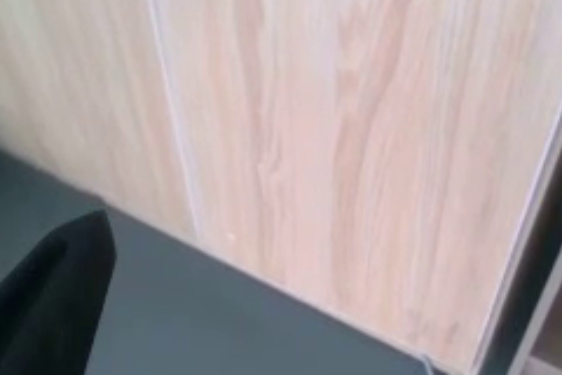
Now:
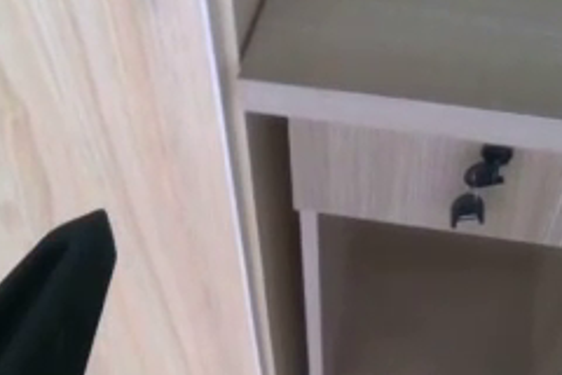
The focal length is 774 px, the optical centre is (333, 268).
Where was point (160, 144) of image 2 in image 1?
[519, 41]
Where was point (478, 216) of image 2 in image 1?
out of view
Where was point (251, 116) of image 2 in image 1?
out of view
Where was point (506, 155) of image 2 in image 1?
out of view
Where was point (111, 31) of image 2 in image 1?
out of view
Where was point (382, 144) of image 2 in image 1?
out of view
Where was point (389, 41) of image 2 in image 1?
out of view
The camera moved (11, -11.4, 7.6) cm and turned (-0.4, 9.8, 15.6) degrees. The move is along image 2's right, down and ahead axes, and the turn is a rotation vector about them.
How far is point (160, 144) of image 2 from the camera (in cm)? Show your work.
Match in image 1: (519, 41)
Lens distortion: small
Without the rotation = (519, 41) rotated by (0.4, -9.8, -15.6) degrees = (318, 16)
Parallax in x = 318 - 160 = 158 px
Pixels from centre = 318 - 333 = -15 px
Depth = (focal length * move right - pixels from centre * move ahead) / parallax = (774 * 11 - (-15) * 7.6) / 158 = (8514 - (-114)) / 158 = 8628 / 158 = 54.6 cm
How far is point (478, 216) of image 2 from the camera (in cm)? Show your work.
Match in image 1: out of view, so can't triangulate
Depth by eye: about 53.6 cm
